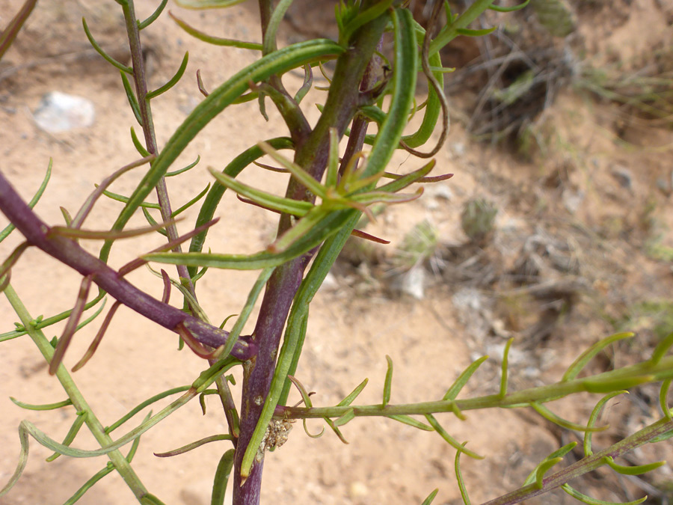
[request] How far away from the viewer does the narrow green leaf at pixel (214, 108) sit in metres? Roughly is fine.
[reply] about 0.12 m
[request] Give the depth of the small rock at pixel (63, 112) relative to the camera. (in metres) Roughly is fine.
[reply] about 0.49 m
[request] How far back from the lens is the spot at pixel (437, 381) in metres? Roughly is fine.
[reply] about 0.41 m
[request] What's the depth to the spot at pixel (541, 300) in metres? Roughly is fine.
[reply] about 0.47 m
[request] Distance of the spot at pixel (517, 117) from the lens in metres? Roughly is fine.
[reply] about 0.62 m
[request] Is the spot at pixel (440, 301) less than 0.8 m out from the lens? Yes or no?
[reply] yes
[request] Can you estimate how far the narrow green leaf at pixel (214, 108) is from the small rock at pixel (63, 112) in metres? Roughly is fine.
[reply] about 0.43 m
